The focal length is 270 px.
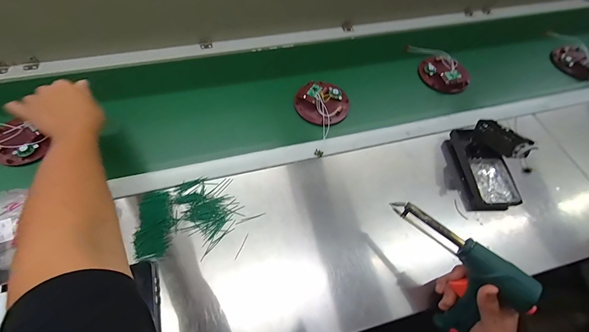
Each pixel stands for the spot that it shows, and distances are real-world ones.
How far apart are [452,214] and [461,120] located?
230mm

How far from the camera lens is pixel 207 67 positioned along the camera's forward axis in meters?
0.770

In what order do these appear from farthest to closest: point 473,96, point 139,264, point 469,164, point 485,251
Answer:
1. point 473,96
2. point 469,164
3. point 139,264
4. point 485,251

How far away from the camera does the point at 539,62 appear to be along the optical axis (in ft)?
2.464

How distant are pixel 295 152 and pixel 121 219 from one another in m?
0.325

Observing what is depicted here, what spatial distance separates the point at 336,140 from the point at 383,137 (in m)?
0.101

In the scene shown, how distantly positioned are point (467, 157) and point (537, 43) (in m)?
0.535

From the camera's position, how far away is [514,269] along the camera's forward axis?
12.91 inches

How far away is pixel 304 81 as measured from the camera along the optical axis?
0.746 meters

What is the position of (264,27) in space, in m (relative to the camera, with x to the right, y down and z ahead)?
(-0.112, -0.515, 1.012)

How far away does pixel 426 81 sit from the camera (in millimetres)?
672

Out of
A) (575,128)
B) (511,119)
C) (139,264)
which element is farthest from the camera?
(575,128)

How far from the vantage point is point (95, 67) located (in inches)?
26.46

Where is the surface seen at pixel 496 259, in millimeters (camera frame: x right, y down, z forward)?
(248, 115, 335)

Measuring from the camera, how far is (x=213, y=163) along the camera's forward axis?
526 millimetres

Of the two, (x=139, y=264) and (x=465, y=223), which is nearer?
(x=139, y=264)

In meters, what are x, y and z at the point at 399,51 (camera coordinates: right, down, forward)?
(0.284, -0.308, 0.736)

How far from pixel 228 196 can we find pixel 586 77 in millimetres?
908

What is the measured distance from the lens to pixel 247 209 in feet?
1.584

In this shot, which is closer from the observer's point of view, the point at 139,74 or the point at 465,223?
the point at 465,223

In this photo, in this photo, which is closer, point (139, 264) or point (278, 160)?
point (139, 264)

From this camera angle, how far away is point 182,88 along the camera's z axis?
0.812 metres

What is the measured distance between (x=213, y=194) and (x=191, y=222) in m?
0.060
